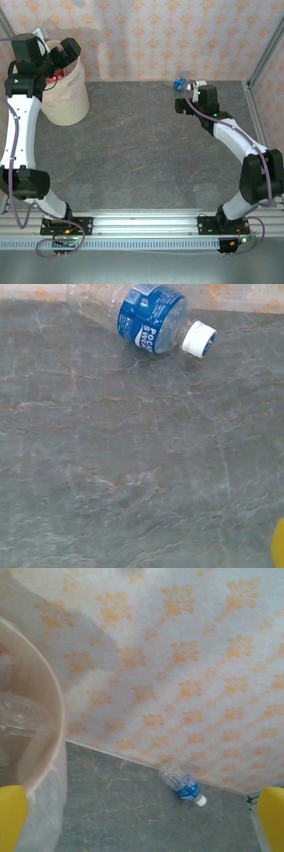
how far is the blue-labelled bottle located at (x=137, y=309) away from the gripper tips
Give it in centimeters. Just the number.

25.9

